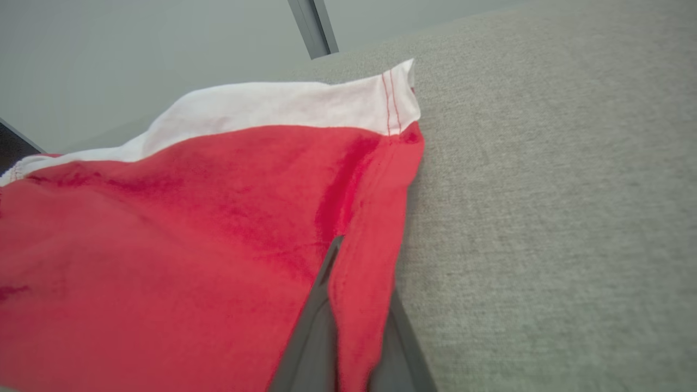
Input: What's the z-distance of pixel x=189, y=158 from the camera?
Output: about 13.4 cm
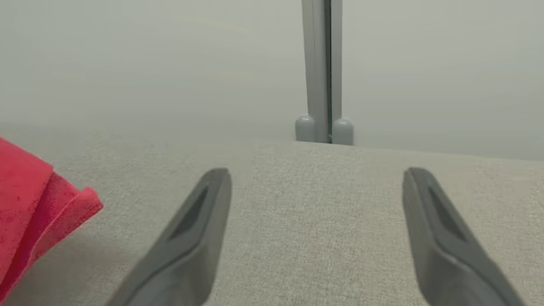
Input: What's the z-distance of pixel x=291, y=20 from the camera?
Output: about 71.6 cm
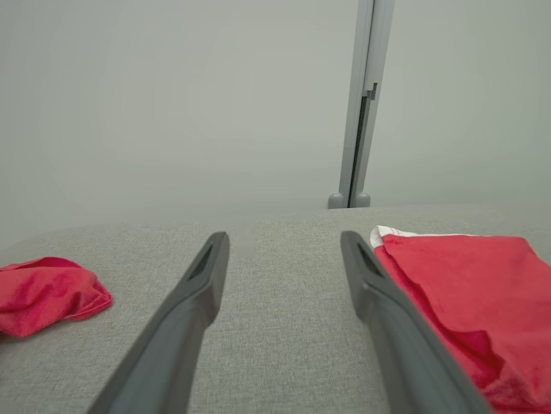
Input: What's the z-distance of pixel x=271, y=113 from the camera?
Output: about 63.7 cm
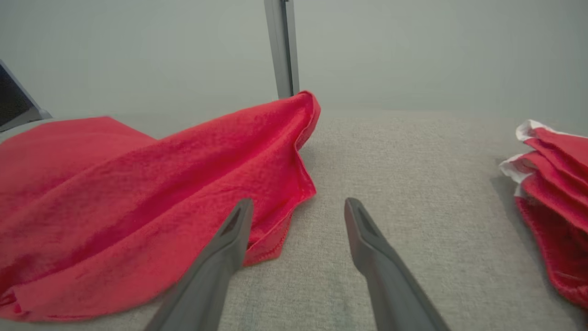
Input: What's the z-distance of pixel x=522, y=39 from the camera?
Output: about 44.9 cm
